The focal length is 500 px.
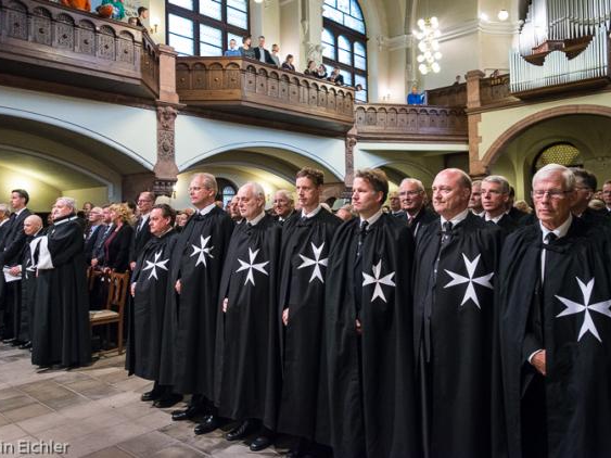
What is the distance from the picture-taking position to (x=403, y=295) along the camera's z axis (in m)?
2.76

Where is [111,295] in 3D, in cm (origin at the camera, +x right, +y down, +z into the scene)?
(-216, 74, 553)

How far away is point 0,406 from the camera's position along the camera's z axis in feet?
13.1

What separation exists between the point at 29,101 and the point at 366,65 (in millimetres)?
12288

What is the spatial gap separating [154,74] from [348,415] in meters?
8.08

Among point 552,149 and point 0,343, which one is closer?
point 0,343

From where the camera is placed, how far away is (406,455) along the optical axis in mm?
2580

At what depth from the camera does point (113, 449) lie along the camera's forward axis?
10.5ft

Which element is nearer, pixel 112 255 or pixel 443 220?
pixel 443 220

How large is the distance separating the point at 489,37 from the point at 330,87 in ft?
24.3

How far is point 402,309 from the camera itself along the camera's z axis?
107 inches

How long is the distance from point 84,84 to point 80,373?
16.9ft

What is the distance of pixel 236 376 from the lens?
3.31 metres

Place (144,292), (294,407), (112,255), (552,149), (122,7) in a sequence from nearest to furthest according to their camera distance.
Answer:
(294,407) < (144,292) < (112,255) < (122,7) < (552,149)

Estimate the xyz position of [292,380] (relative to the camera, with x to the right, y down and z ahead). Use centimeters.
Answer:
(-8, 93, 307)

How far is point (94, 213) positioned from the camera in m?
6.96

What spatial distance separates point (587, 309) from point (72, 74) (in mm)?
7695

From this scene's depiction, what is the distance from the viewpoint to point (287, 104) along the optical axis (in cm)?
1098

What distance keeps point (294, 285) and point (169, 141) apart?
716cm

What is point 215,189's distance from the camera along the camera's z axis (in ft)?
12.7

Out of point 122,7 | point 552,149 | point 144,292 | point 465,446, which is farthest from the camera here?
point 552,149

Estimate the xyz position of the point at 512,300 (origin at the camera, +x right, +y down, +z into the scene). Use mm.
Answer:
(960, 329, 2341)

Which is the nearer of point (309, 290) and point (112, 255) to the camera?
point (309, 290)
